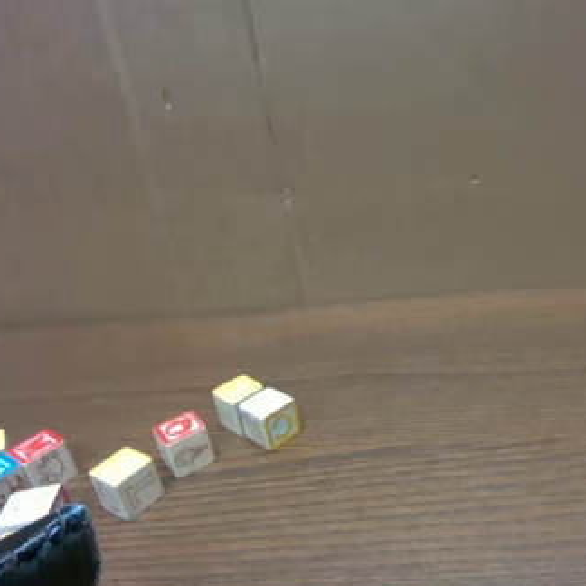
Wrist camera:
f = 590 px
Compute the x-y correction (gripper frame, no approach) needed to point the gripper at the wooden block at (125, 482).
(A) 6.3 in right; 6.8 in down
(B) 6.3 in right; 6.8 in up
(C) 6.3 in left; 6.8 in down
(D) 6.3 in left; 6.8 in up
C
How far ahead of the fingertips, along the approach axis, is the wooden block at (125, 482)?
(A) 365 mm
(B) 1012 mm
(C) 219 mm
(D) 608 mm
C
